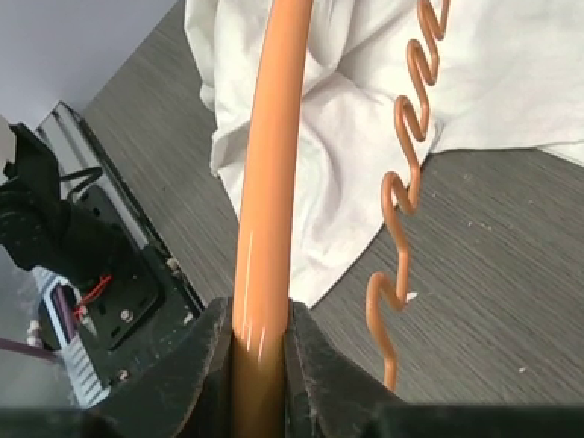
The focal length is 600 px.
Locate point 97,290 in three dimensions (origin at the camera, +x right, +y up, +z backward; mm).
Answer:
(-172, -63, -519)

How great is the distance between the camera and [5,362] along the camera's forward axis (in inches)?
22.54

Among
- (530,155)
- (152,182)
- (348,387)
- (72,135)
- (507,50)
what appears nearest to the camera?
(348,387)

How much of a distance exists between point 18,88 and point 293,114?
2.325ft

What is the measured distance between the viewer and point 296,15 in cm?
15.4

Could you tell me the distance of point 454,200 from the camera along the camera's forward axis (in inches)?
15.04

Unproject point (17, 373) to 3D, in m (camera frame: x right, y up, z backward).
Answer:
(-0.263, -0.148, -0.553)

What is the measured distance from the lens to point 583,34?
0.38 meters

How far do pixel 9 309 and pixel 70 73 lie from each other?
1.055 feet

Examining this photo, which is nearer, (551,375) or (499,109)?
(551,375)

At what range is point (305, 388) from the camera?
3.46 inches

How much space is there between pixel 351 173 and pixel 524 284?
149 millimetres

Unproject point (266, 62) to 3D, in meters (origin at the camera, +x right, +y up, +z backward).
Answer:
(-0.006, 0.038, -0.146)

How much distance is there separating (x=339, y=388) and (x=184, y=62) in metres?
0.60

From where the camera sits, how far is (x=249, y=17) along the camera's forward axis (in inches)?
17.70

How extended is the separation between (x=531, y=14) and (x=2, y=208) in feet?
1.28

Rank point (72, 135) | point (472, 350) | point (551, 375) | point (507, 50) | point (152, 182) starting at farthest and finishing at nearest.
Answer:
point (72, 135), point (152, 182), point (507, 50), point (472, 350), point (551, 375)

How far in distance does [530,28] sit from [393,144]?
11.3 centimetres

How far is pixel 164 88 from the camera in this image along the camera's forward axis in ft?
2.12

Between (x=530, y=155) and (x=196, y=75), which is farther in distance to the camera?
(x=196, y=75)

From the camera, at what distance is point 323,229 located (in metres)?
0.42

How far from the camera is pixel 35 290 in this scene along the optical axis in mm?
601

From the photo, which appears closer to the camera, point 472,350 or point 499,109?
point 472,350
